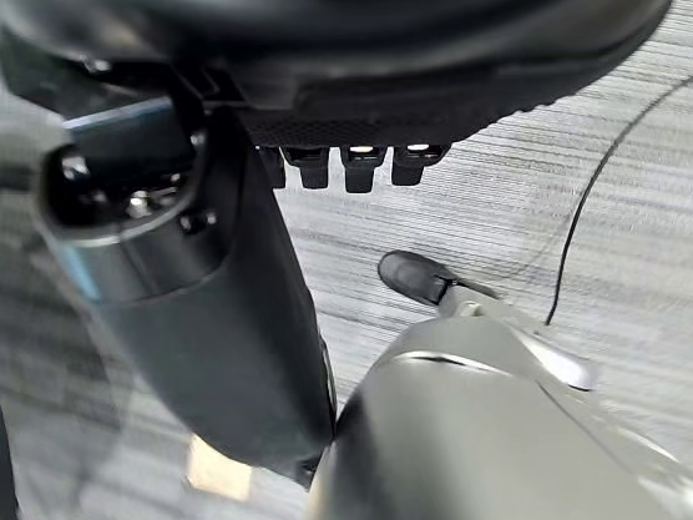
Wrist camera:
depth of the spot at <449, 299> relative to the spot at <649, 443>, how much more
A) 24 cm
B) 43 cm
B) 43 cm
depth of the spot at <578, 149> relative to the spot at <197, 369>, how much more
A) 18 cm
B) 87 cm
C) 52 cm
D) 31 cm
C) 52 cm
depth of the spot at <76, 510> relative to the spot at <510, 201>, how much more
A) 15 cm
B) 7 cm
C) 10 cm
A) 15 cm
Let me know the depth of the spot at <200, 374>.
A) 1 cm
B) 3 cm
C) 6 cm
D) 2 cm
C) 6 cm
